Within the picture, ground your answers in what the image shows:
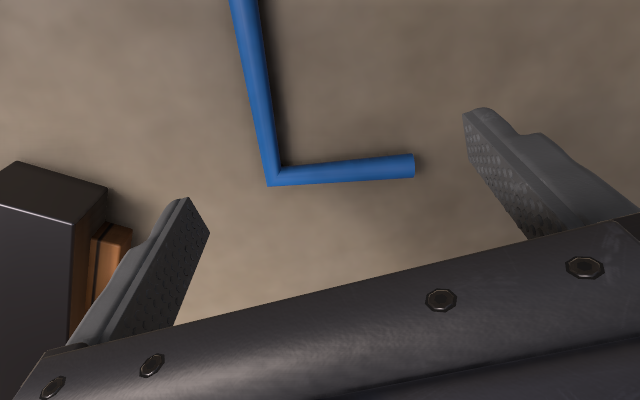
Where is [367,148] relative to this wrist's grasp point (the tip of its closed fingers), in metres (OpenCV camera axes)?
(0.029, -0.025, 0.097)

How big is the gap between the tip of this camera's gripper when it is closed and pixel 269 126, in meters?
0.088

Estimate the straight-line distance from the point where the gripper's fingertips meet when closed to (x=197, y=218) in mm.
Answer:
56

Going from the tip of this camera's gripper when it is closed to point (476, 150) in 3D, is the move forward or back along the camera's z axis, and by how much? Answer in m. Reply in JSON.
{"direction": "back", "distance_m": 0.022}

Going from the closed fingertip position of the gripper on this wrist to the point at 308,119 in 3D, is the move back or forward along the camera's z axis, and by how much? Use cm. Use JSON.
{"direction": "forward", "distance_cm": 8.7}

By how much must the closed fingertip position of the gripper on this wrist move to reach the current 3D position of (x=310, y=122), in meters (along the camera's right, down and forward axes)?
(-0.008, -0.040, 0.088)

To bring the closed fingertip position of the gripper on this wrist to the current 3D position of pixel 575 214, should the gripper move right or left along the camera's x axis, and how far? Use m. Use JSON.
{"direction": "right", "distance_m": 0.053}

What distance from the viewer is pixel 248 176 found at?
26.4 centimetres

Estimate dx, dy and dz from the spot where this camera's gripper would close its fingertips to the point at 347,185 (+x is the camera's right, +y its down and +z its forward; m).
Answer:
(0.017, -0.001, 0.112)

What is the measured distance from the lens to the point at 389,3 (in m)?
0.209

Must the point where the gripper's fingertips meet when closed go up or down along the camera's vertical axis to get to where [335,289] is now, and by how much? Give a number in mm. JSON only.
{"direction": "down", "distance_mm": 25}

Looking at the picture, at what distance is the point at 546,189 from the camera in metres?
0.093

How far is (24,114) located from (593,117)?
0.353 metres

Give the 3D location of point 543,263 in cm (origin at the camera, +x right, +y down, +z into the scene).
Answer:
(3.4, 1.0, 5.9)

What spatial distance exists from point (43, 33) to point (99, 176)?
3.56 inches

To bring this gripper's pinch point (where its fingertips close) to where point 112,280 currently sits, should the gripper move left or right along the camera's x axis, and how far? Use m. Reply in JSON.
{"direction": "left", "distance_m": 0.067}

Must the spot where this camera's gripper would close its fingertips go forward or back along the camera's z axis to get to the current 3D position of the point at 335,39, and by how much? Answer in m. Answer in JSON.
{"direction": "forward", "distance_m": 0.063}

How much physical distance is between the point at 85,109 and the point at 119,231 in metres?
0.088

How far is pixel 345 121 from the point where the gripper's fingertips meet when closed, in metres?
0.098

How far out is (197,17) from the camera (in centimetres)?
21.3
